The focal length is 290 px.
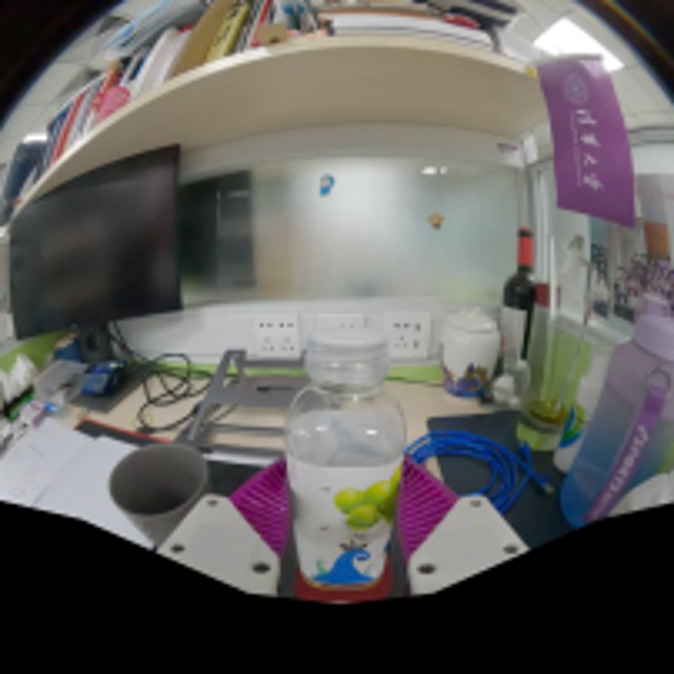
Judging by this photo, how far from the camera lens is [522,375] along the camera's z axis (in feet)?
1.16

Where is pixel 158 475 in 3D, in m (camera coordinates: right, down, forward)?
(-0.152, 0.117, 0.192)

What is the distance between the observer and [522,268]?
40.7 centimetres

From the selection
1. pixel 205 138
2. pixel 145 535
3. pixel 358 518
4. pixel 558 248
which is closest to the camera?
pixel 358 518

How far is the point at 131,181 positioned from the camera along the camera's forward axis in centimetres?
38.0

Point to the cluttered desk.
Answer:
[68, 462]

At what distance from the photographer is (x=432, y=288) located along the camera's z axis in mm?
509

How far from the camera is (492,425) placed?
14.55 inches

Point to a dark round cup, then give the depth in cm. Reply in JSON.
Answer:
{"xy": [158, 482], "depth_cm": 19.2}

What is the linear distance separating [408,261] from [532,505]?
0.43 metres

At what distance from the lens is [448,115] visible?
1.101ft

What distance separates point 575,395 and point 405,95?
17.59 inches

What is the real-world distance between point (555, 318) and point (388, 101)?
38.5 centimetres

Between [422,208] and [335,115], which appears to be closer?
[335,115]

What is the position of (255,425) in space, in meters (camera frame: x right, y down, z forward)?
(-0.120, 0.129, 0.402)

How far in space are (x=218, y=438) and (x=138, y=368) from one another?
1.169 ft

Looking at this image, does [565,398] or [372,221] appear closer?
[565,398]

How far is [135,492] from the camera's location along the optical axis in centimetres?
16.7

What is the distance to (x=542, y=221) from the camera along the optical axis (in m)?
0.40
